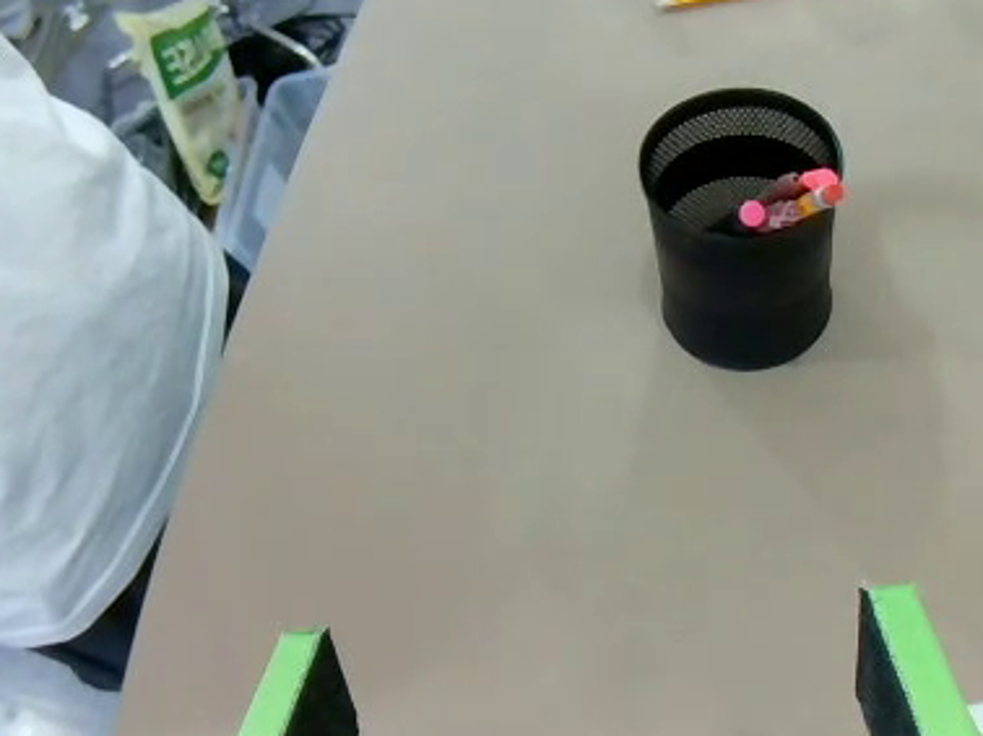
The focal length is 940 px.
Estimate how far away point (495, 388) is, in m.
0.45
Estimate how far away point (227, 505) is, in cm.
44.4
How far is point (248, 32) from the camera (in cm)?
202.5
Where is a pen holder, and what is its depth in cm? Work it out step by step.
Location: (747, 297)
Endpoints: (741, 89), (741, 368)
Size in pixels = 368 − 89 = 279 px
Real size ≈ 12.5 cm
Depth = focal length × real size / size in pixels = 940 × 12.5 / 279 = 42.1 cm
